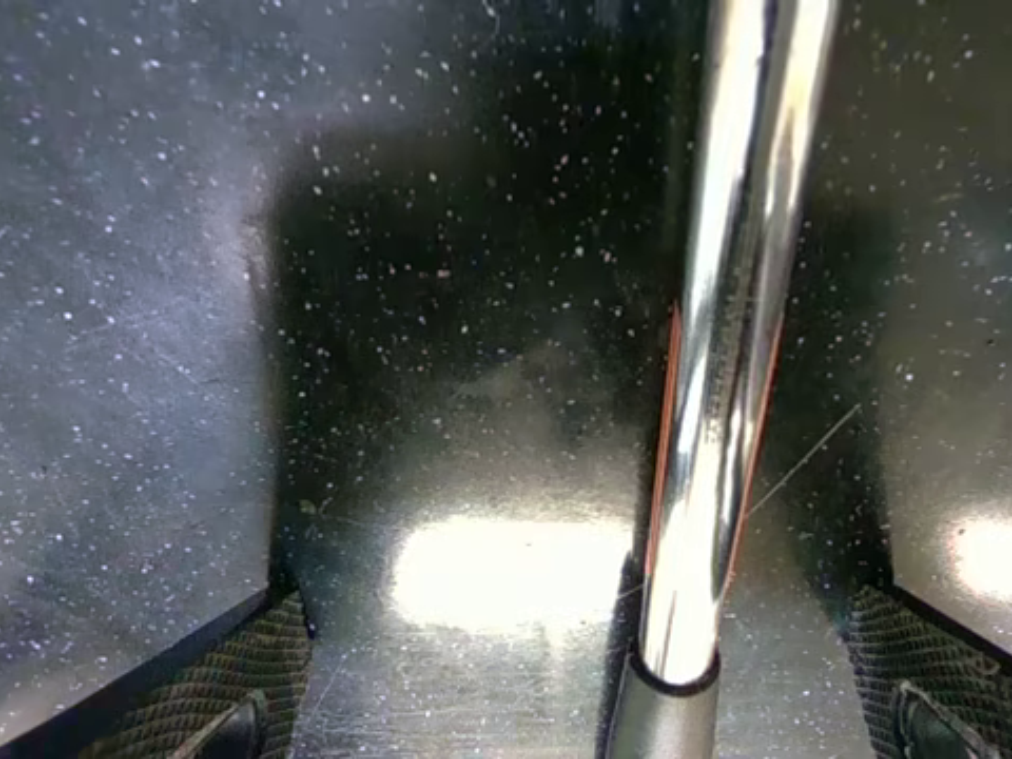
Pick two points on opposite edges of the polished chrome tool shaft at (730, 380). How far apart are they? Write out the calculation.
True span ≈ 1.1 cm
Edges: (668, 371), (770, 386)
Span in pixels = √((770 − 668)² + (386 − 371)²) = 103 px
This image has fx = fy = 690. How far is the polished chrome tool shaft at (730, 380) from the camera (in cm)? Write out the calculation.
Distance from the camera = focal length × true span ÷ span in pixels = 690 × 1.1 ÷ 103 = 7.4 cm
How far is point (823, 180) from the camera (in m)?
0.070
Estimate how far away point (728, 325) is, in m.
0.072
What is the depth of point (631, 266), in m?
0.074
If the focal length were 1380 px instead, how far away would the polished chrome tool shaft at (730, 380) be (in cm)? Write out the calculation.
Distance from the camera = focal length × true span ÷ span in pixels = 1380 × 1.1 ÷ 103 = 14.7 cm
